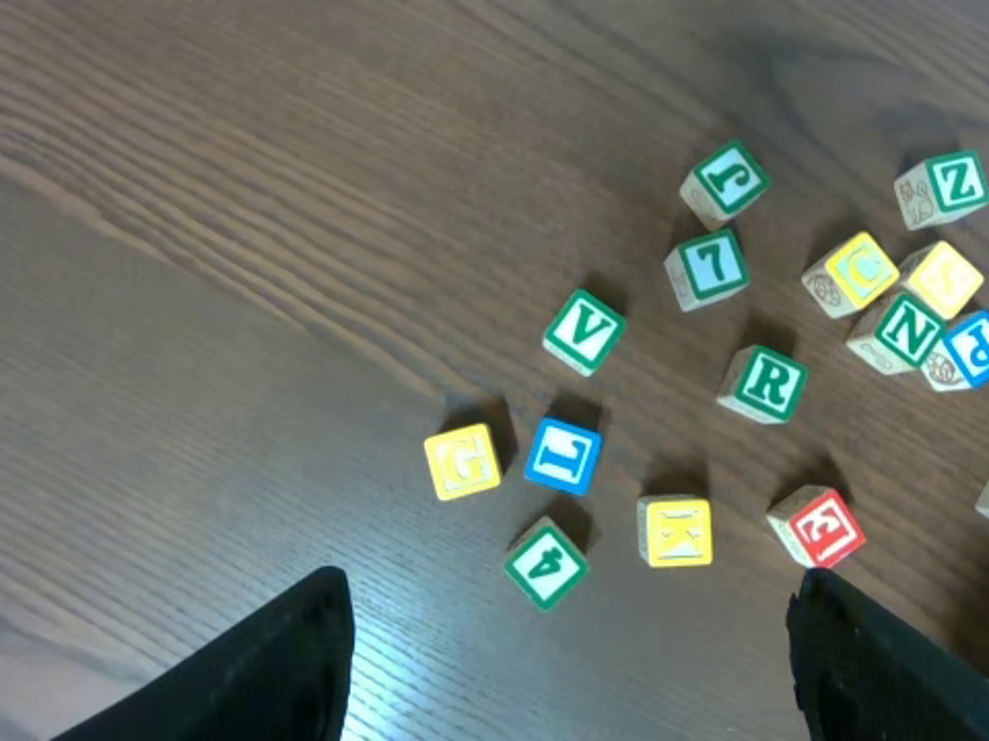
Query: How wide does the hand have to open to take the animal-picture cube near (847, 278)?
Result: Roughly 4.0 centimetres.
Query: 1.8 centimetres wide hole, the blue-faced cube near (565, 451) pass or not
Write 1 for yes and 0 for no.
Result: 0
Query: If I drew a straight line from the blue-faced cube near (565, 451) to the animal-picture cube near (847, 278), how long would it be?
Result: Straight line: 16.5 centimetres.
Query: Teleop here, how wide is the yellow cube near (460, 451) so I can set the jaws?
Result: Around 3.1 centimetres across.
